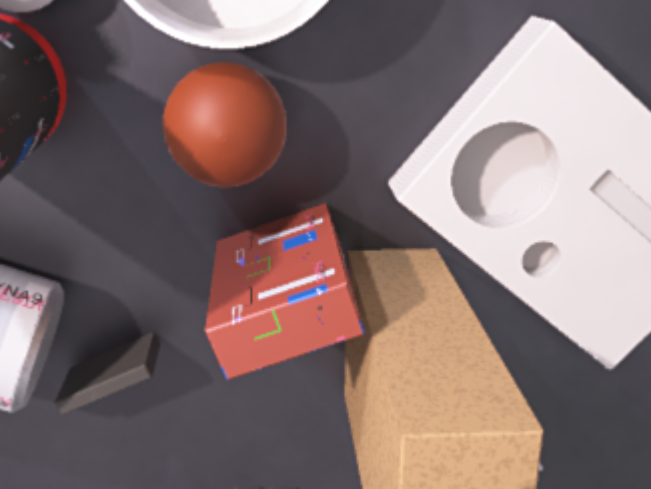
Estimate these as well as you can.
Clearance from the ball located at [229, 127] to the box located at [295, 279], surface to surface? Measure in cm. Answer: 3.1 cm
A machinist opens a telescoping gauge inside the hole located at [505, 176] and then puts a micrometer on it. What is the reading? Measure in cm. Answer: 5.1 cm
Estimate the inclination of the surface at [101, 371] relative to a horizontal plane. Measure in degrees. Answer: 89°
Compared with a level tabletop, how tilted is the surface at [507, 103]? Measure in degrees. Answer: 0°
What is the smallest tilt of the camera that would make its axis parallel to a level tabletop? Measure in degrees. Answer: 70°
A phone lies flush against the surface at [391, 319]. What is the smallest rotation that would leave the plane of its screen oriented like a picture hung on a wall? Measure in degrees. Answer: 0°
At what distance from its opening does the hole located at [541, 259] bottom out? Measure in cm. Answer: 1.4 cm
